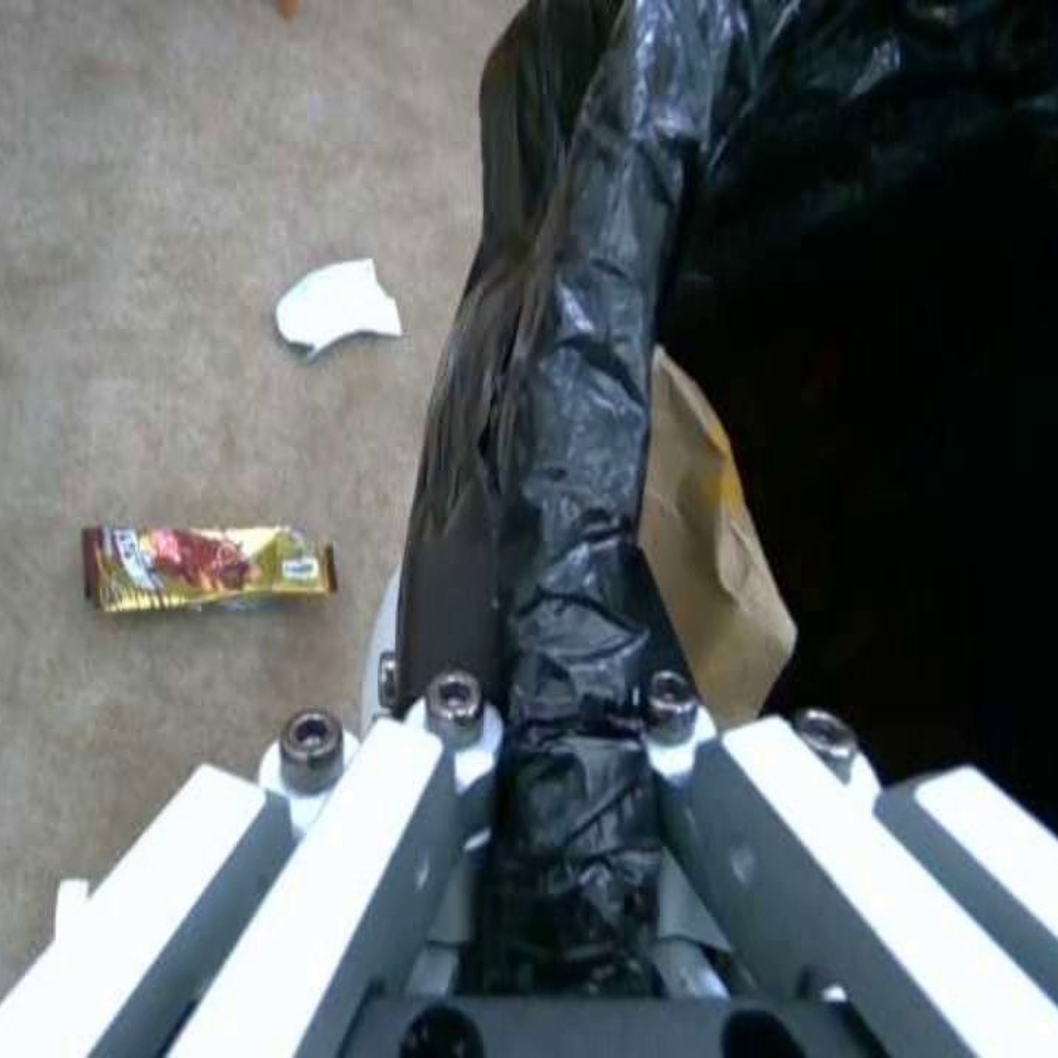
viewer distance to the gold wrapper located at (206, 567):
58.4 cm
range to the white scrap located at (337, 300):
76.6 cm
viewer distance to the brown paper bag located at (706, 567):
19.9 cm
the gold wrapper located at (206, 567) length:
19.5 cm
